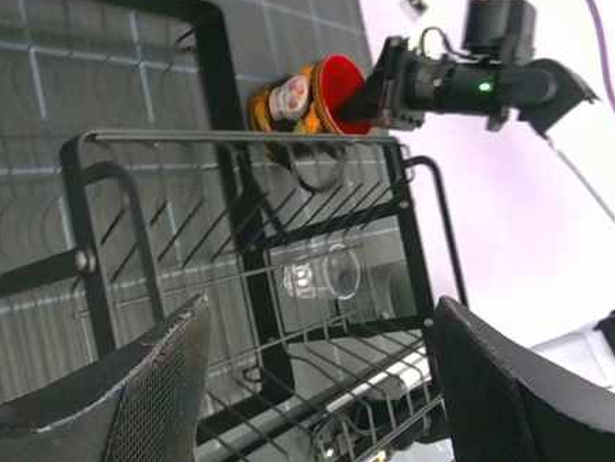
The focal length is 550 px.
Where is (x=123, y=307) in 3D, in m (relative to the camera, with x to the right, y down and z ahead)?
(-0.165, 0.069, 0.503)

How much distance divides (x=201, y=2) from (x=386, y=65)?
206mm

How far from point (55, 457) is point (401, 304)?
0.714 meters

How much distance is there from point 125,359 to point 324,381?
0.614 m

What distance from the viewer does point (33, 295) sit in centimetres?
45.0

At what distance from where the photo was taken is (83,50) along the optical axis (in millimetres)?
521

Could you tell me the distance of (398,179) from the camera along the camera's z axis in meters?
0.429

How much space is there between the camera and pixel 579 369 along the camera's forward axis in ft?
1.634

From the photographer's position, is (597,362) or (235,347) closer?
(597,362)

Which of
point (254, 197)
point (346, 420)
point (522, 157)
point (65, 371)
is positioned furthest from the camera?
point (522, 157)

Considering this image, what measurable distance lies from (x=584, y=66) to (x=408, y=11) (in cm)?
31.5

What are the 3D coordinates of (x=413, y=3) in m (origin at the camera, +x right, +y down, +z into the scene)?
(0.117, -0.251, 0.605)

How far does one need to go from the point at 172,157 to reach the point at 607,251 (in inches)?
24.32

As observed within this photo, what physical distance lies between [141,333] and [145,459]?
444 millimetres

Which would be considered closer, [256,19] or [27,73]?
[27,73]

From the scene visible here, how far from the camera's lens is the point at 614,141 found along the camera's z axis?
481 mm

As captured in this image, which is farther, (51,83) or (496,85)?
(496,85)

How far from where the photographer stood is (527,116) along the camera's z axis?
0.523m

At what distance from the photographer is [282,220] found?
0.677 metres

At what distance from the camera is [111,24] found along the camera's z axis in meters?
0.549

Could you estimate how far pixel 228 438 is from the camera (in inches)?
22.22

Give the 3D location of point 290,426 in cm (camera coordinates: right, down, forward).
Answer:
(-1.9, 22.3, 63.0)

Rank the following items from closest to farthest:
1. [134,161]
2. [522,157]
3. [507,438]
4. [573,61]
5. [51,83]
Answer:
[507,438]
[51,83]
[134,161]
[573,61]
[522,157]
